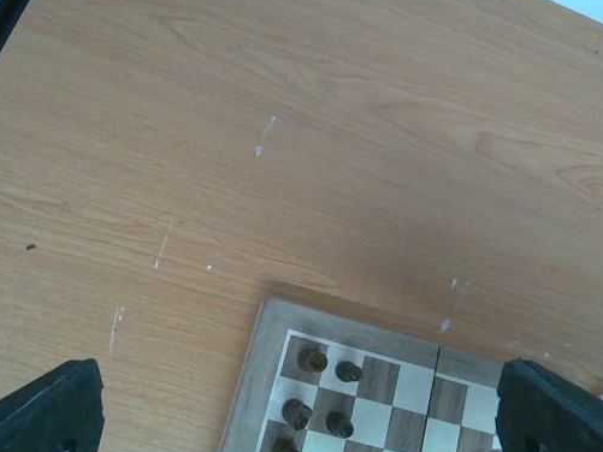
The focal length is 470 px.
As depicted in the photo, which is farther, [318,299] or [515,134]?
[515,134]

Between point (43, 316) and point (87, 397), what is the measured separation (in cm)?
28.9

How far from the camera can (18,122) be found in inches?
14.29

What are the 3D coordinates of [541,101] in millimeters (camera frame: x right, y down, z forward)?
(244, -127, 477)

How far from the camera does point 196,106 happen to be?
0.397 metres

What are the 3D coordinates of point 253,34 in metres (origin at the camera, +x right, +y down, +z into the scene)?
(-0.044, -0.174, 0.423)

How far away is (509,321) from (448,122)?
192 mm

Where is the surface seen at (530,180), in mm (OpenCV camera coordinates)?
(221, -44, 454)

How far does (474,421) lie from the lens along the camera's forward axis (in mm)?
366

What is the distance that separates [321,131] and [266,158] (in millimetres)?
57

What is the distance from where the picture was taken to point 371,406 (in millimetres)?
351

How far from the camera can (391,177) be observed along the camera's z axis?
16.63 inches

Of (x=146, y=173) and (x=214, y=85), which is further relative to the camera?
(x=214, y=85)

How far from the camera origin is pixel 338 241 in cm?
39.9

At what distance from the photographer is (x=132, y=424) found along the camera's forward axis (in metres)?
0.337

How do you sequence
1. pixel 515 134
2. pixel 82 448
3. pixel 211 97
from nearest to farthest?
pixel 82 448 → pixel 211 97 → pixel 515 134

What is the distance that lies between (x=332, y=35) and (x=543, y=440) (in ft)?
1.383

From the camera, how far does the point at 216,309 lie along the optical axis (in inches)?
14.40

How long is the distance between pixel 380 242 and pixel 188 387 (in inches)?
7.66

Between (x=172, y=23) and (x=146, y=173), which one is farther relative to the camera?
(x=172, y=23)

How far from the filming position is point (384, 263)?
0.404m

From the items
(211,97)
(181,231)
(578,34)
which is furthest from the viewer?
(578,34)

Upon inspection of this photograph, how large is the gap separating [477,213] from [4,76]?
0.418 meters
